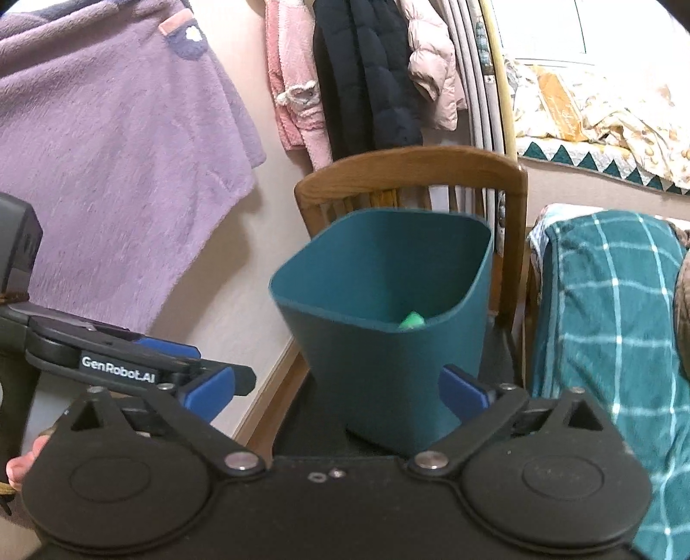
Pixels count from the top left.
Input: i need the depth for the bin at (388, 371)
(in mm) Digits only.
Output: 291
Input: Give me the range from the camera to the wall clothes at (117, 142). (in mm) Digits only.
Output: 448
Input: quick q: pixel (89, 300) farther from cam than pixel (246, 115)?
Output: No
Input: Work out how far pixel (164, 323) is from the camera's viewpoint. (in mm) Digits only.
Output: 725
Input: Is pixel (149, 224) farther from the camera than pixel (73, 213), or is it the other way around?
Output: pixel (149, 224)
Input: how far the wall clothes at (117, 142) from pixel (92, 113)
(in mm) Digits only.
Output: 84
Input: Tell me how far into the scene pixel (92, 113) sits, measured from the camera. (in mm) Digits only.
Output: 383
